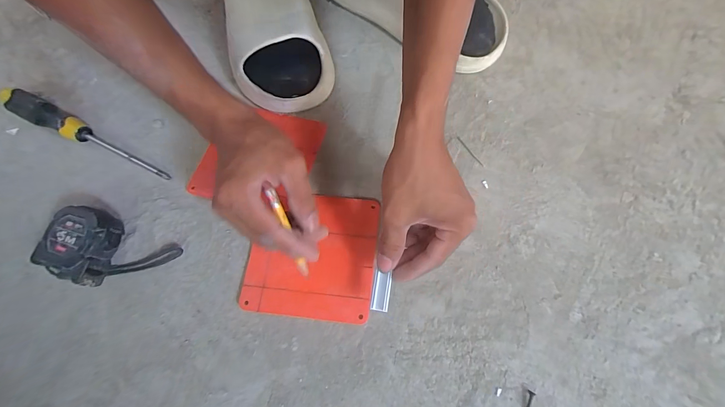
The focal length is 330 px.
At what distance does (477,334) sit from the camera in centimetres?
30.6

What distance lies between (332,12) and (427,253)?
1.220 feet

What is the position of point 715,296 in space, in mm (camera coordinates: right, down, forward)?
(332, 88, 311)

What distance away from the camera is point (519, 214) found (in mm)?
347

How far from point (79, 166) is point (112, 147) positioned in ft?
0.169

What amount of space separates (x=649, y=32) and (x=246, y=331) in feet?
1.997

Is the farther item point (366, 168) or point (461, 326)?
point (366, 168)

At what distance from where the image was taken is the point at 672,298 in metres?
0.313

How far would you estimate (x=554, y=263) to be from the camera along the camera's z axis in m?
0.328

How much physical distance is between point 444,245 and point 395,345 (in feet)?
0.362

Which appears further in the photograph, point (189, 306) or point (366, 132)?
point (366, 132)

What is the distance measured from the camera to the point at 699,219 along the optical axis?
341 mm

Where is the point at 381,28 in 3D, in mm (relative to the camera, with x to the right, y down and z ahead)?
(25, -231, 434)

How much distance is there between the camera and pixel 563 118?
1.271 ft

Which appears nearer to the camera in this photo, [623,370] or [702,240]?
[623,370]

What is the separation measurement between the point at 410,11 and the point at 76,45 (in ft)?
1.526

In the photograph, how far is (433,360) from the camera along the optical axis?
0.299 m

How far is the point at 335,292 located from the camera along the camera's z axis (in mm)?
318

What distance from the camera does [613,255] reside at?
0.329m

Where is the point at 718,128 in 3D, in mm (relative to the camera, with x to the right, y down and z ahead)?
(407, -86, 378)

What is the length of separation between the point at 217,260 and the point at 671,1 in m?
0.677

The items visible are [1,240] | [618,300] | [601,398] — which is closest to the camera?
[601,398]

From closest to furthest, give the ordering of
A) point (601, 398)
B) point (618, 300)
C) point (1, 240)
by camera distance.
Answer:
point (601, 398) → point (618, 300) → point (1, 240)
